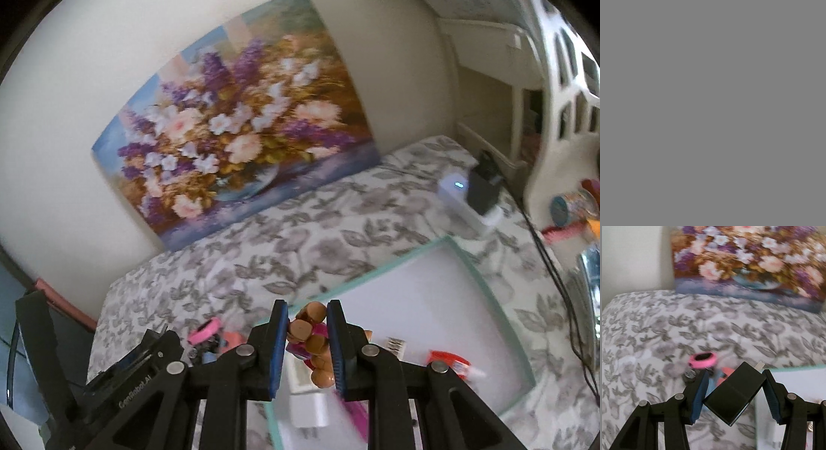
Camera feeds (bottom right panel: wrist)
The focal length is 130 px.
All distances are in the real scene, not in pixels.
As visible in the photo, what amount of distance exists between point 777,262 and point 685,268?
31.5 centimetres

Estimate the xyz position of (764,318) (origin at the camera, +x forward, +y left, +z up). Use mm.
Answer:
(363, -154, 62)

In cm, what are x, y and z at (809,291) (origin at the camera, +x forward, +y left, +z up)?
(32.6, -32.6, 16.8)

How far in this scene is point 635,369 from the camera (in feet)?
0.966

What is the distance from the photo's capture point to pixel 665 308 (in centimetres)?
43.0

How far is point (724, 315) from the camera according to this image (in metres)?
0.381

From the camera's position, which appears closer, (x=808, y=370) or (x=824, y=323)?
(x=808, y=370)

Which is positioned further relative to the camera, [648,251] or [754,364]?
[648,251]

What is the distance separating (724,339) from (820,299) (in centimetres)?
38.8

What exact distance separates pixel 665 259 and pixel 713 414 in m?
0.580

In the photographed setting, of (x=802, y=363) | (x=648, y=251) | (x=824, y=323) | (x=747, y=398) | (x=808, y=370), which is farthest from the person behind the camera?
(x=648, y=251)

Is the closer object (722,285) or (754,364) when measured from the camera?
(754,364)

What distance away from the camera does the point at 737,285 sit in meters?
0.406

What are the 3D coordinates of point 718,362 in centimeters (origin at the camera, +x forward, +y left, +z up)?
(29.2, -1.0, -5.6)

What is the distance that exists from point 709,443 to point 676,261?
541mm

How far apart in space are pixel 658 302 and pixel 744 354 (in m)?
0.389

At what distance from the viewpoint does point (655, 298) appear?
19.01 inches

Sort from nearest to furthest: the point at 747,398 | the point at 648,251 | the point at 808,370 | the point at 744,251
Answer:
the point at 747,398 → the point at 808,370 → the point at 744,251 → the point at 648,251

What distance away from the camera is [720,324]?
1.188 ft

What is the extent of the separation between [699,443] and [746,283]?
46.5 cm

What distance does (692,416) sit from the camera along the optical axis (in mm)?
67

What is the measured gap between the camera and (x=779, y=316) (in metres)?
0.368

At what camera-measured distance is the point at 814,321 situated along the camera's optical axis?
347 mm
